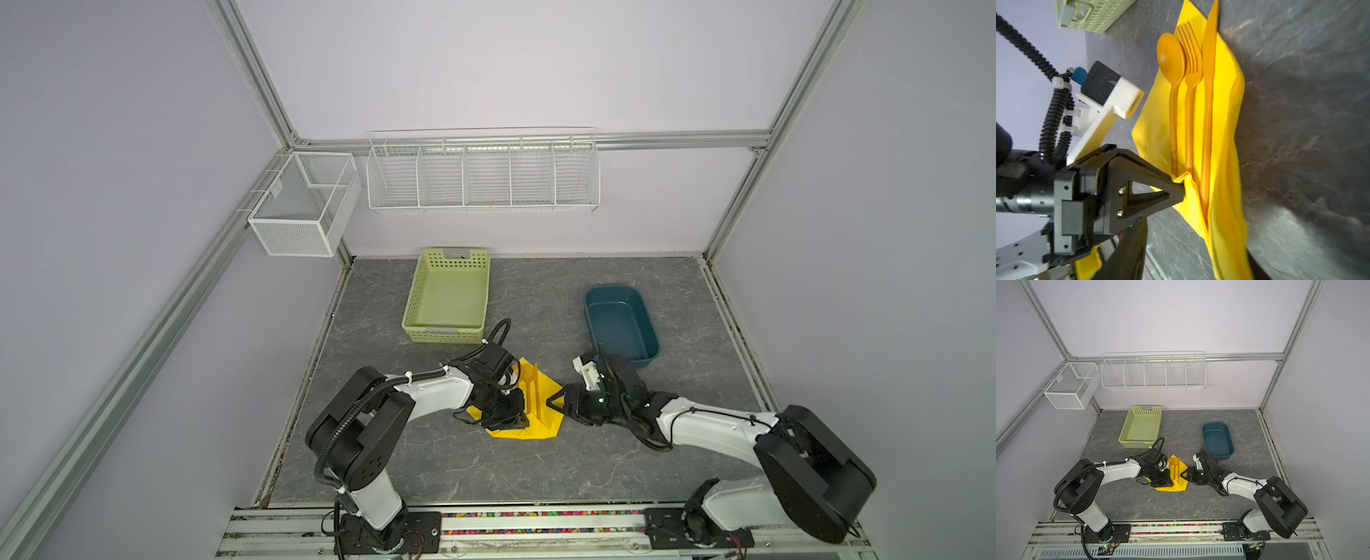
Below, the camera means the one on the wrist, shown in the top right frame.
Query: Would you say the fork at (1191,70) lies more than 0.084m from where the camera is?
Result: Yes.
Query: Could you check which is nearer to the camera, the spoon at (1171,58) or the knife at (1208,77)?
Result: knife
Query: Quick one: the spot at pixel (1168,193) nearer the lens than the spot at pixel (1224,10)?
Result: No.
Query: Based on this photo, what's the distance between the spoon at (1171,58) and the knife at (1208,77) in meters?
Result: 0.048
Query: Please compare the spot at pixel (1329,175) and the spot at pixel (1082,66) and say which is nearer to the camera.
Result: spot at pixel (1329,175)
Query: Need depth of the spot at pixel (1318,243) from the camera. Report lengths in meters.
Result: 0.093
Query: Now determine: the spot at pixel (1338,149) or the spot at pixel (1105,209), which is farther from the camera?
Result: spot at pixel (1105,209)
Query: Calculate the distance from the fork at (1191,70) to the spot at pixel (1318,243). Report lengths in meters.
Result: 0.146
